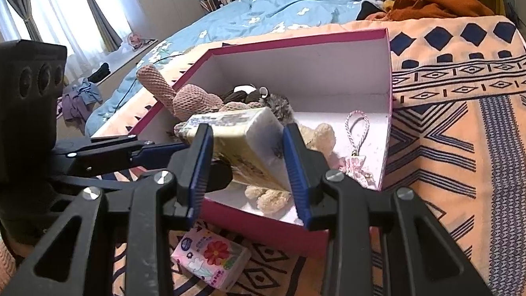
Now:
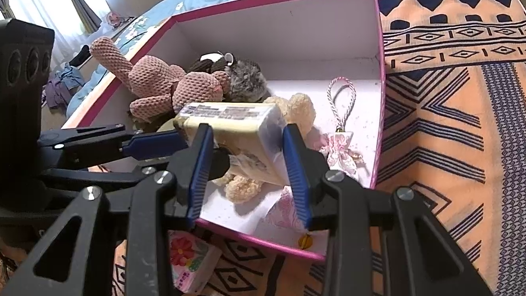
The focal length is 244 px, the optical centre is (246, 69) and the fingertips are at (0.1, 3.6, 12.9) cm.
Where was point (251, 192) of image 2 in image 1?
[280, 204]
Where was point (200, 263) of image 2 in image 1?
[234, 263]
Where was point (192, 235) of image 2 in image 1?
[227, 239]
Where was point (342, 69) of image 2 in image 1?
[358, 104]
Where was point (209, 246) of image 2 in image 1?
[243, 248]
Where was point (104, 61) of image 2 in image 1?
[149, 86]
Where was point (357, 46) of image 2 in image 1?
[371, 84]
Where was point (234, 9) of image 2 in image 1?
[269, 48]
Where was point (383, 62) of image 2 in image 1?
[392, 98]
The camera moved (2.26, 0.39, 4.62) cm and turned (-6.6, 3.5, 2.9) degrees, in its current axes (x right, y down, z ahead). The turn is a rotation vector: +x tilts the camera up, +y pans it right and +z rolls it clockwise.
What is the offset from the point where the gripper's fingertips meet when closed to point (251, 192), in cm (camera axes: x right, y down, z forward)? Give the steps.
In image 1: (280, 204)
Lens distortion: too large to triangulate
Depth by eye ≈ 19.4 cm
Right of the camera ≈ 0.5 cm
Down from the camera ≈ 10.7 cm
Offset = (right, down, depth) - fingertips = (0.5, 10.7, 19.4) - (0.1, 3.6, 12.9) = (0.4, 7.1, 6.5) cm
Would the fingertips close on that exact spot? no
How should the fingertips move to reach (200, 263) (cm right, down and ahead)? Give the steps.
In image 1: (234, 263)
Lens distortion: large, but it has little effect on this depth
Without the rotation = (234, 263) rotated by (6.6, -3.5, -2.9) degrees = (229, 222)
Shift in y = 222 - 263 = -41 px
Pixels from centre = 222 - 69 = 153 px
Depth = (focal length · move down - pixels from centre · move ahead) / shift = (244 · 0.39 - 153 · 4.62) / (-41) = (95.16 - 706.86) / (-41) = -611.7 / (-41) = 14.9 cm
Right of the camera ≈ -3.7 cm
Down from the camera ≈ 15.8 cm
Offset = (right, down, depth) - fingertips = (-3.7, 15.8, 14.9) - (0.1, 3.6, 12.9) = (-3.8, 12.2, 2.0) cm
Would the fingertips close on that exact spot? no
